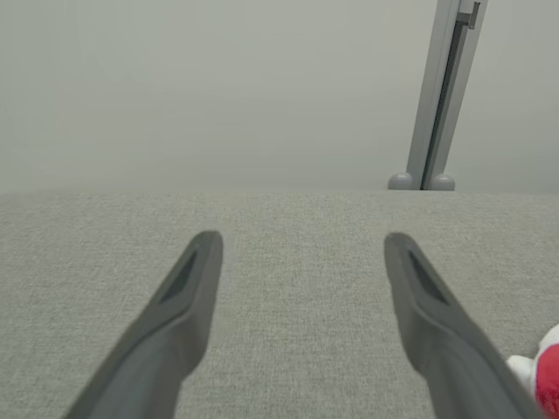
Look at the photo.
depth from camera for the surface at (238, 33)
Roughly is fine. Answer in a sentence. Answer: From where the picture was taken, the surface at (238, 33) is about 61 centimeters away.
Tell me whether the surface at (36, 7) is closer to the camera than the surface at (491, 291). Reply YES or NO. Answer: NO.
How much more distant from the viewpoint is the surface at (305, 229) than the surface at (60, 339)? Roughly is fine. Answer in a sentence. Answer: In this image, the surface at (305, 229) is behind the surface at (60, 339) by roughly 9 centimeters.
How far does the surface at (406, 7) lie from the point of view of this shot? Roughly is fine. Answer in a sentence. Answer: The surface at (406, 7) is at a depth of 57 centimeters.
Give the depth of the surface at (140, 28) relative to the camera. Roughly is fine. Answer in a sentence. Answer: The camera is separated from the surface at (140, 28) by 62 centimeters.
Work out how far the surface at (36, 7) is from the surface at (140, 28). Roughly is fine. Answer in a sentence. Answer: The surface at (36, 7) and the surface at (140, 28) are 15 centimeters apart.
